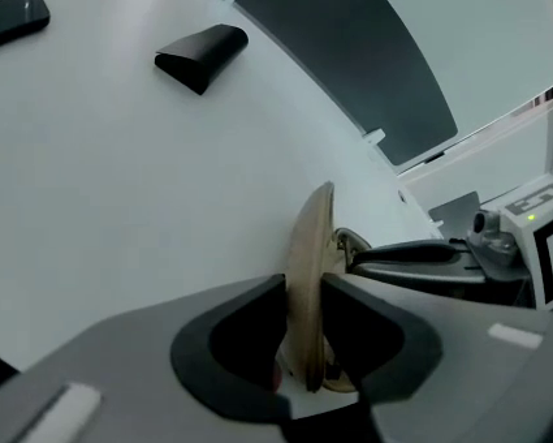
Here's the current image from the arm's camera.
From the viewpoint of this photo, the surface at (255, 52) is 28.0 cm away.
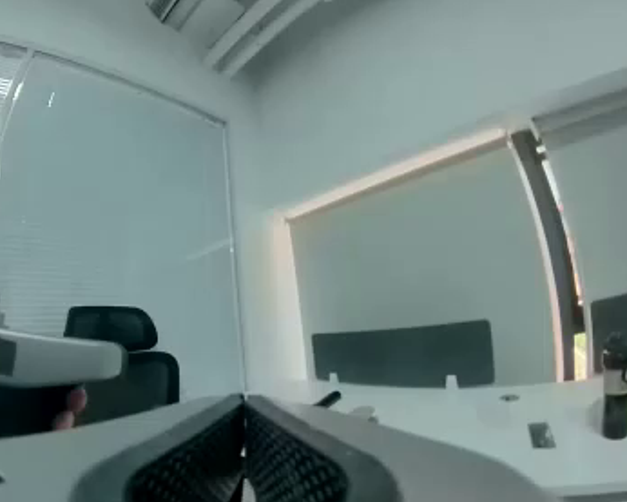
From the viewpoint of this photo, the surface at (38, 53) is 72.5 cm away.
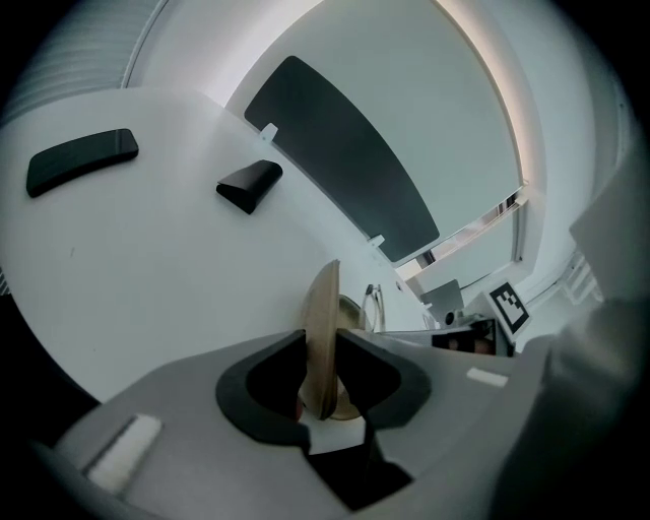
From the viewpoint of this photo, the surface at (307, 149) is 41.1 cm away.
